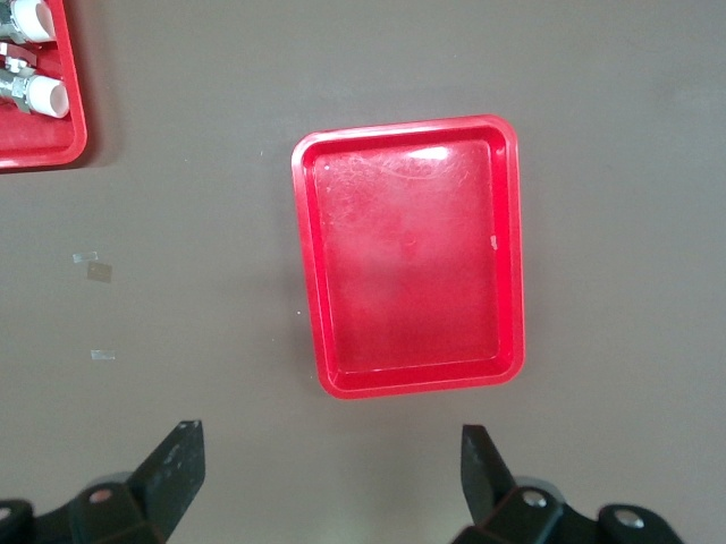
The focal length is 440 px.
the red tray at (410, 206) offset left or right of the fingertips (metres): 0.07 to the right
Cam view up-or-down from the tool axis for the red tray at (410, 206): up
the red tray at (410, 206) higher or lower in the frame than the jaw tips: higher
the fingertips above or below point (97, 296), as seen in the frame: below
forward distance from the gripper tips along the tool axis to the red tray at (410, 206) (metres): 0.40
